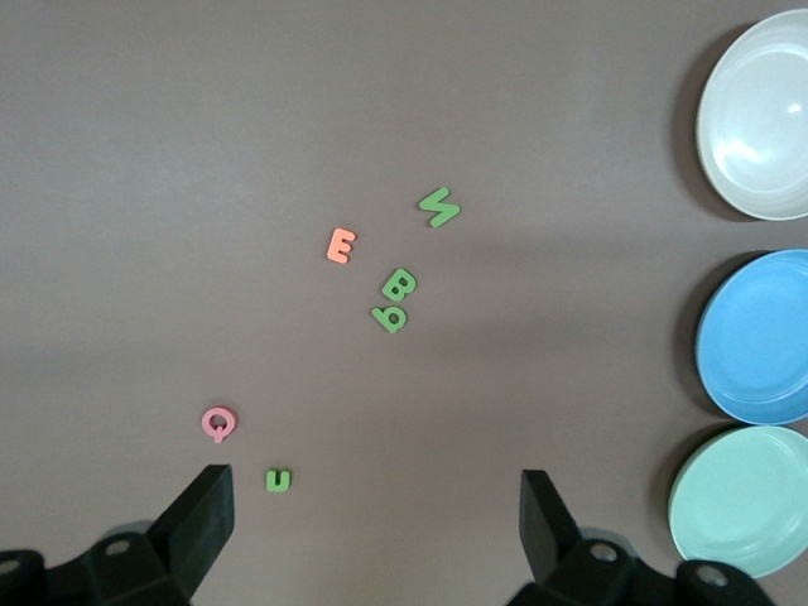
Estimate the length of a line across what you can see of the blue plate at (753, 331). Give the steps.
Real size: about 18.3 cm
Edge pixels: (751, 261), (751, 423)
Size in pixels = 423 - 261 = 162 px
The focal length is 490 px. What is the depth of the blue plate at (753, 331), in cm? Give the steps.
Distance from the camera = focal length * real size / size in pixels = 490 * 18.3 / 162 = 55.4 cm
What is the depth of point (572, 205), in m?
0.505
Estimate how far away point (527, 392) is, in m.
0.538
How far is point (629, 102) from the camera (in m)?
0.491
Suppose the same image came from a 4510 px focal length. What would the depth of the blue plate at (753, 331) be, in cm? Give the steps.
Distance from the camera = focal length * real size / size in pixels = 4510 * 18.3 / 162 = 509.5 cm
